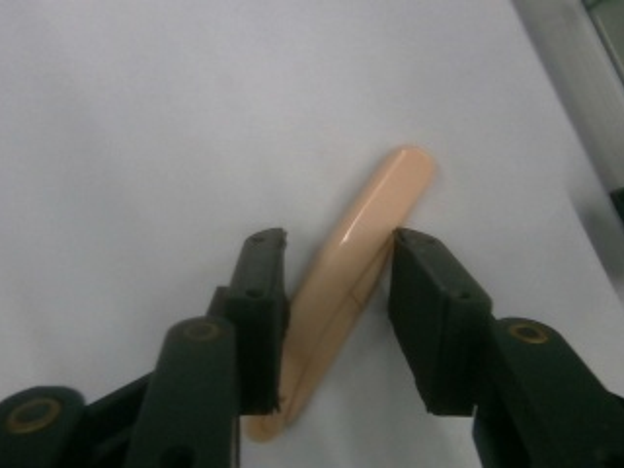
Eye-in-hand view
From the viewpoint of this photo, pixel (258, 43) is 4.4 inches away.
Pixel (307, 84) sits 4.4 inches from the camera.
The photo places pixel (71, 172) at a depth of 4.4 inches.
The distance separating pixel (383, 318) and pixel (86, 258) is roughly 3.2 inches.
